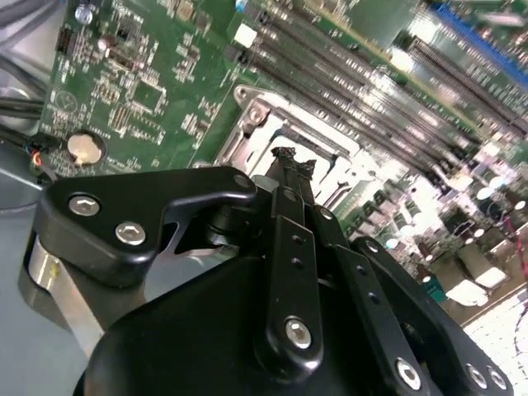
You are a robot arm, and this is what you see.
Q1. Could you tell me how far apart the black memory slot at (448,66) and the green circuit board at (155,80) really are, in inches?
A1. 6.0 inches

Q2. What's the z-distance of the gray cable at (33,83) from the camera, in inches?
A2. 7.8 inches

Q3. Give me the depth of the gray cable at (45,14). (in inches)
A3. 7.0 inches

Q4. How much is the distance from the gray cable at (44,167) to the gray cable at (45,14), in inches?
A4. 3.3 inches

